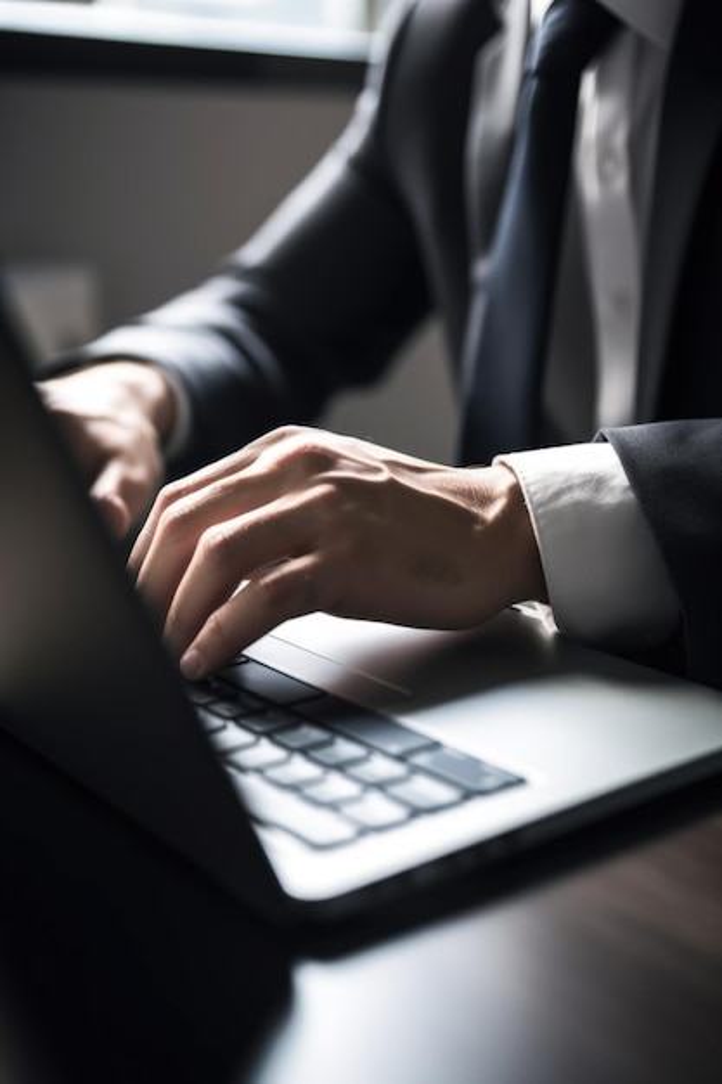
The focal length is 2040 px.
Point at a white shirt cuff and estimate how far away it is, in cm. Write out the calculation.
Location: (596, 548)
Edges: (549, 449), (641, 648)
Apparent size = sqrt((641 - 549)**2 + (648 - 449)**2) = 219 px
Physical size ~ 8.5 cm
Depth = focal length * physical size / apparent size = 2040 * 8.5 / 219 = 79.2 cm
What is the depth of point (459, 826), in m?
0.594
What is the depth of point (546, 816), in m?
0.605
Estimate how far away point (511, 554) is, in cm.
78.0
